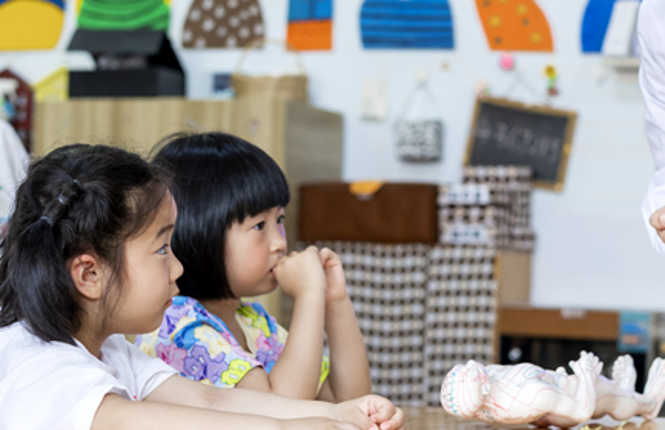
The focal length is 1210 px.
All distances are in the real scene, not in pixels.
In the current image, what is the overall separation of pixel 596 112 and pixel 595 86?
0.27 ft

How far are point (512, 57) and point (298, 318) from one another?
219cm

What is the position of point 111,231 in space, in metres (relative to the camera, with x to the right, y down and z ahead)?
(-0.28, 0.02, 1.54)

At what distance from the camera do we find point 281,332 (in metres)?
2.23

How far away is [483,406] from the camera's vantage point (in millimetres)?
1602

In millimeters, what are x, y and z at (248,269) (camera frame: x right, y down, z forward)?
(-137, 89, 1972)

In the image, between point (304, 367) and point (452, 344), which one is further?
point (452, 344)

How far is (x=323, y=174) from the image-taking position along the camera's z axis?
3967 millimetres

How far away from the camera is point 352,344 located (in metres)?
2.07

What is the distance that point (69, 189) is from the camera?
155 cm

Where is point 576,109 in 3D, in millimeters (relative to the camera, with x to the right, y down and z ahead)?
(778, -335, 3852)

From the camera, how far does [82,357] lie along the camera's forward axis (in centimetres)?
140

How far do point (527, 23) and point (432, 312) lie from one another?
1003 millimetres

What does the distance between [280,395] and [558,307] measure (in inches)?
77.2

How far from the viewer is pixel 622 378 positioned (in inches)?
69.1

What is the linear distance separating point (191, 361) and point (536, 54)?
2354 millimetres

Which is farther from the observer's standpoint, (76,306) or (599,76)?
(599,76)

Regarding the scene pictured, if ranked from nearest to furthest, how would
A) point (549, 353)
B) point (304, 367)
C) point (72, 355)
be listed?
point (72, 355) → point (304, 367) → point (549, 353)

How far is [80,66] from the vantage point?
4388 mm

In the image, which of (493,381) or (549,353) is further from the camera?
(549,353)

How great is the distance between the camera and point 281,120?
3695 millimetres

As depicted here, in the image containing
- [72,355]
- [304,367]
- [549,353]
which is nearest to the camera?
[72,355]

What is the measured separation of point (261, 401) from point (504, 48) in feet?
8.36
